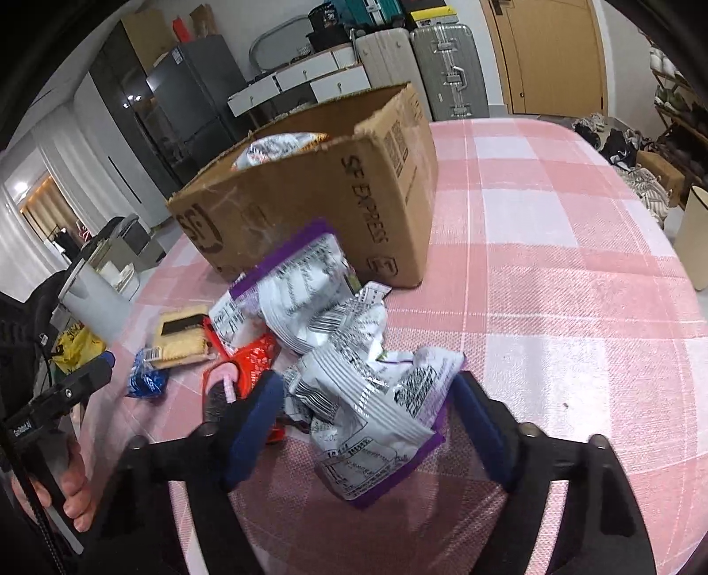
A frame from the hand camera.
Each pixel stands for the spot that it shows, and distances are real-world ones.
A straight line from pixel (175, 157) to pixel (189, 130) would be fifty-three centimetres long.
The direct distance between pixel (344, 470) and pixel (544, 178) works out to thirty-three centimetres.
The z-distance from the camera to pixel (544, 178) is twenty-three centimetres.
